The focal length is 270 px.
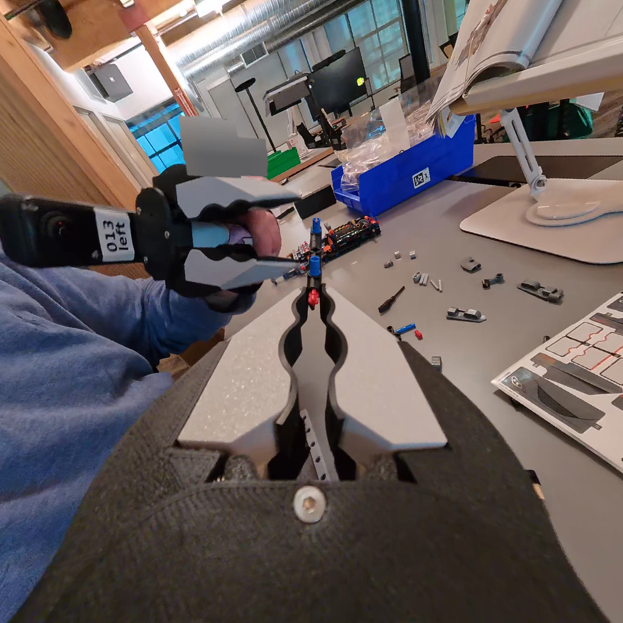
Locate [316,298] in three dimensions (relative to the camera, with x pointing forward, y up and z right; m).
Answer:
(0.132, 0.007, 0.003)

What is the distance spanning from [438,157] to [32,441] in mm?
764

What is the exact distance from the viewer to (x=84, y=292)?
0.348 metres

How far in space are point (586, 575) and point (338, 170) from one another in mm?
816

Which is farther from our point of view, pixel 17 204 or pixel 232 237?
pixel 232 237

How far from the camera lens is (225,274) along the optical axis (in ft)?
0.634

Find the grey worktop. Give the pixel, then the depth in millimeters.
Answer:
[472,356], 265 millimeters

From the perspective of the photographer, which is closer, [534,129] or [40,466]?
[40,466]

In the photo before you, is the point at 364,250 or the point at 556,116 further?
the point at 556,116

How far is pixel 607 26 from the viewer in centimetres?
22.9

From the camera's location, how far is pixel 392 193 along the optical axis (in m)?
0.626

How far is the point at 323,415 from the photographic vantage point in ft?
0.936

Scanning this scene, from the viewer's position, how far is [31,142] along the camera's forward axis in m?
0.583

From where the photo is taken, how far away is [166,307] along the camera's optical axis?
1.210 ft

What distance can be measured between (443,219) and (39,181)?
0.856 metres

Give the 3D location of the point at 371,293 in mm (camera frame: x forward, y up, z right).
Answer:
(416, 27, 93)

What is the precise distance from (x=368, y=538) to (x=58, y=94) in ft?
3.278

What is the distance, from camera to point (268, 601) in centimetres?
3.9
